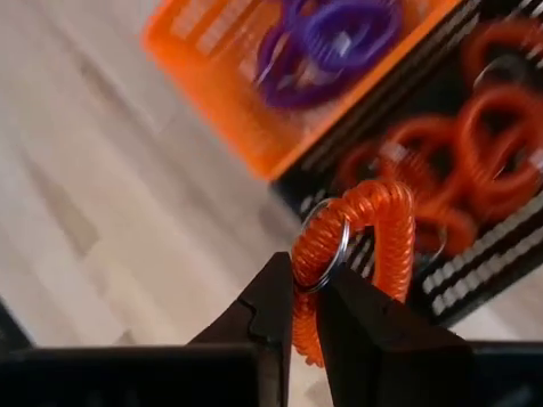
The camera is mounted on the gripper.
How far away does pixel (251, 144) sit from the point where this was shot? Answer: About 20.3 centimetres from the camera.
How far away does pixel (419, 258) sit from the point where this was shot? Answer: About 20.7 centimetres from the camera.
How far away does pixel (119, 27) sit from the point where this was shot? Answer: About 27.8 centimetres from the camera.
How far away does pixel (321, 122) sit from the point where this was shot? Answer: About 18.2 centimetres from the camera.
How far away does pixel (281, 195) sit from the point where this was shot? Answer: About 19.7 centimetres from the camera.
